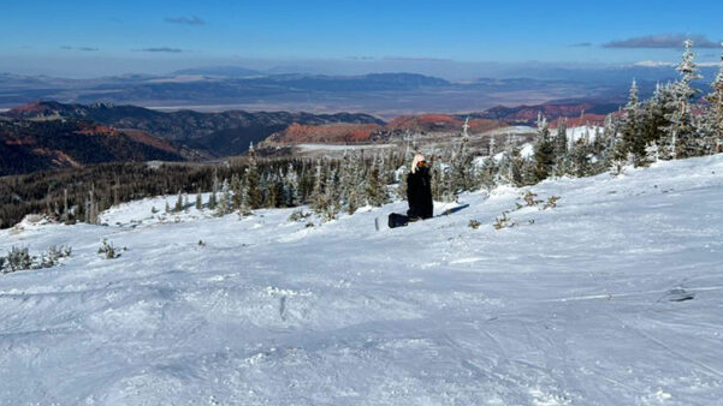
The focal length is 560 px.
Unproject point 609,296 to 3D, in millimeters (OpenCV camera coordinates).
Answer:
(3496, 1304, 8209)

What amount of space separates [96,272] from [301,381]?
1230 centimetres

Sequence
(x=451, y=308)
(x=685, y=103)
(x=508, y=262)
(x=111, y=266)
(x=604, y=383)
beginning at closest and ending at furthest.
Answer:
(x=604, y=383) → (x=451, y=308) → (x=508, y=262) → (x=111, y=266) → (x=685, y=103)

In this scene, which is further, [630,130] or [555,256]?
[630,130]

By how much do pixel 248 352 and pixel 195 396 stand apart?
4.52 ft

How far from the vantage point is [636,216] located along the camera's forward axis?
538 inches

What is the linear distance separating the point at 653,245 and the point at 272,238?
20.1 metres

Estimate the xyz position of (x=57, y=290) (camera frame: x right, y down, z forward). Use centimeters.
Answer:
(-675, 192, 1247)

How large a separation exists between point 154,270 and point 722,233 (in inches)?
525

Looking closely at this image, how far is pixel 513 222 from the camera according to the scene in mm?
15208

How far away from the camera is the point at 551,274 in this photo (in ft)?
33.1

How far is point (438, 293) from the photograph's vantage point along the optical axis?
9.37 meters

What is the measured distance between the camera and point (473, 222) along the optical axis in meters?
15.8

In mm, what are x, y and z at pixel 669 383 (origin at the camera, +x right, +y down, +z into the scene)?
(2601, 1522, 4982)

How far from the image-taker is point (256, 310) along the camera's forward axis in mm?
8775

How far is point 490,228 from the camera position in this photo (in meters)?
15.0

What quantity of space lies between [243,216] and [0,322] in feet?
160

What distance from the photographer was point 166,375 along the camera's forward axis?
19.1 feet

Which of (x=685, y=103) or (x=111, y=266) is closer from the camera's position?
(x=111, y=266)

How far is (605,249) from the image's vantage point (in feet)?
37.5

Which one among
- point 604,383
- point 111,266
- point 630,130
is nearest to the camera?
point 604,383

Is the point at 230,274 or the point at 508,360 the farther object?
the point at 230,274

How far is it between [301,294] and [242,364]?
3.35 metres
